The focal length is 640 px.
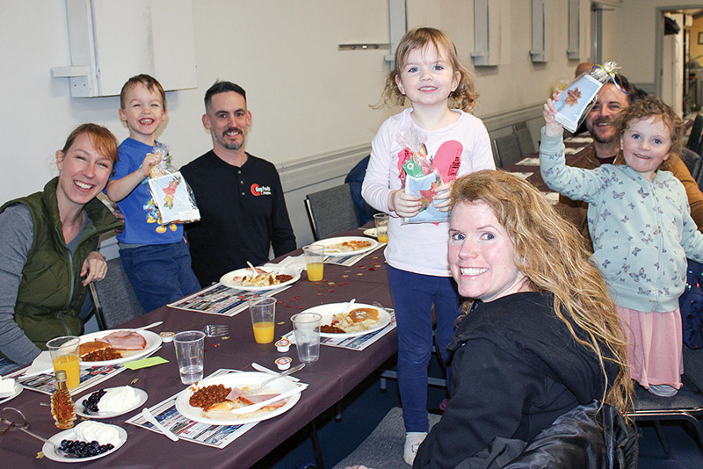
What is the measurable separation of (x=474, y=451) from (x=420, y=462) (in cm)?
18

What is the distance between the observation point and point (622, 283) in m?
2.41

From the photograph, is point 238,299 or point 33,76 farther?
point 33,76

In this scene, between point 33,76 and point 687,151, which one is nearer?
point 33,76

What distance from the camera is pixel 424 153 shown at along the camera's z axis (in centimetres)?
219

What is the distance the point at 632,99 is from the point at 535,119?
273 inches

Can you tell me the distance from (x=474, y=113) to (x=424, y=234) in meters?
5.76

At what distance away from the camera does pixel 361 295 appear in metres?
2.45

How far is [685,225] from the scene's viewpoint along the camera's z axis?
2.47 m

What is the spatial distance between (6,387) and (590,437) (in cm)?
145

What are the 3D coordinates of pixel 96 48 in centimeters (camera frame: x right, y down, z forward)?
(-122, -89, 307)

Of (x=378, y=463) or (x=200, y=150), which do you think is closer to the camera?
(x=378, y=463)

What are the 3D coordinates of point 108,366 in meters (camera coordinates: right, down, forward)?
(-0.71, 0.38, 1.86)

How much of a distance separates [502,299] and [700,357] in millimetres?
1662

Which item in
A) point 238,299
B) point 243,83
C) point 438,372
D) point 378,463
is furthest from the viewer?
point 243,83

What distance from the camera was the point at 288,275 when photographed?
8.73ft

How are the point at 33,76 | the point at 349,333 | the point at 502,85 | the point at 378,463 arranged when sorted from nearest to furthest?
the point at 378,463 < the point at 349,333 < the point at 33,76 < the point at 502,85

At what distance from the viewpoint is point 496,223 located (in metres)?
1.45

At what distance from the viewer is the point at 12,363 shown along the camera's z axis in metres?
2.30

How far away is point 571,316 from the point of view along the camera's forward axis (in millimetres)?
1331

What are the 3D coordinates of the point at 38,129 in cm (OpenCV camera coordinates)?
(-150, -50, 306)

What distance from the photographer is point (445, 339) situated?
2.38 metres

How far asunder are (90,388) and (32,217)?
2.75ft
